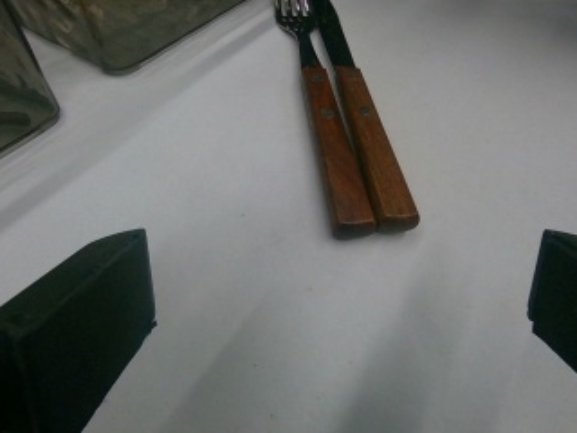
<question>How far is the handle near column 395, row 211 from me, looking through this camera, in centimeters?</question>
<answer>The depth of the handle near column 395, row 211 is 14.5 cm.</answer>
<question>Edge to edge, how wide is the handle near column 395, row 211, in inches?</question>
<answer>For the handle near column 395, row 211, the width is 0.6 in.</answer>
